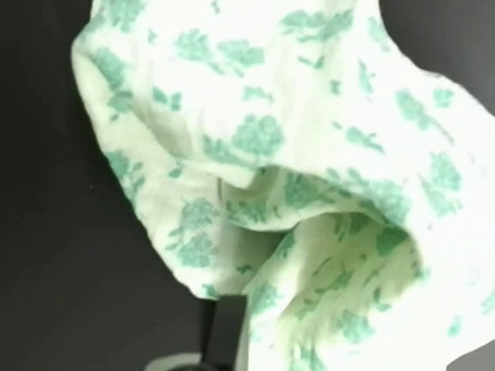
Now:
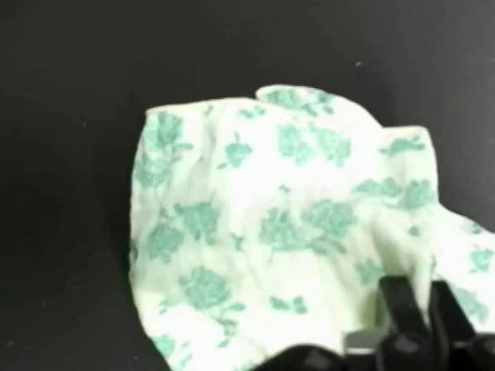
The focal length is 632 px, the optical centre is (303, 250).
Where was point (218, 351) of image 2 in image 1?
[170, 174]
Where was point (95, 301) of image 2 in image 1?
[53, 126]
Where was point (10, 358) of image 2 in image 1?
out of view
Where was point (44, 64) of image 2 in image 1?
out of view
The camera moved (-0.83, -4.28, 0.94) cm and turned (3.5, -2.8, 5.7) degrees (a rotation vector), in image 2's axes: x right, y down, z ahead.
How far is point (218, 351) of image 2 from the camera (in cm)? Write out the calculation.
In image 1: (170, 174)
Lens distortion: small
With the camera's turn undone = (170, 174) rotated by (-3.5, 2.8, -5.7) degrees = (198, 225)
Parallax in y = 225 − 351 = -126 px
Pixels from centre = 225 − 250 = -25 px
Depth = (focal length × move down − pixels from centre × move ahead) / parallax = (632 × (-4.28) − (-25) × 0.94) / (-126) = (-2704.96 − (-23.5)) / (-126) = -2681.46 / (-126) = 21.3 cm
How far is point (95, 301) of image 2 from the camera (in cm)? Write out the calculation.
In image 1: (53, 126)
Lens distortion: small
With the camera's turn undone = (53, 126) rotated by (-3.5, 2.8, -5.7) degrees = (81, 191)
Parallax in y = 191 − 301 = -110 px
Pixels from centre = 191 − 250 = -59 px
Depth = (focal length × move down − pixels from centre × move ahead) / parallax = (632 × (-4.28) − (-59) × 0.94) / (-110) = (-2704.96 − (-55.46)) / (-110) = -2649.5 / (-110) = 24.1 cm
